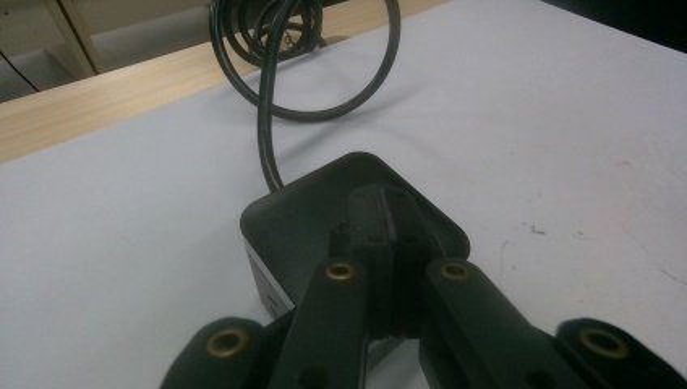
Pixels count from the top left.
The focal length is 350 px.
Question: At what distance from the camera does the surface at 161,371 appear? No need to be exact.
Answer: ~14cm.

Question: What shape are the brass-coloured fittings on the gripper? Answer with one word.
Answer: Round

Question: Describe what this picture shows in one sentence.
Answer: A black gripper is positioned over a black box-shaped device with a thick black cable, which sits on a white surface with a light wooden strip behind it.

Question: So how far away from us is the surface at 614,232 in this picture? No need to be exact.
Answer: ~20cm.

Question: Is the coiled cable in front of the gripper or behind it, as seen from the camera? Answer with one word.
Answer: Behind

Question: How far back from the lens is the cube seen at 300,214? No need to be exact.
Answer: ~12cm.

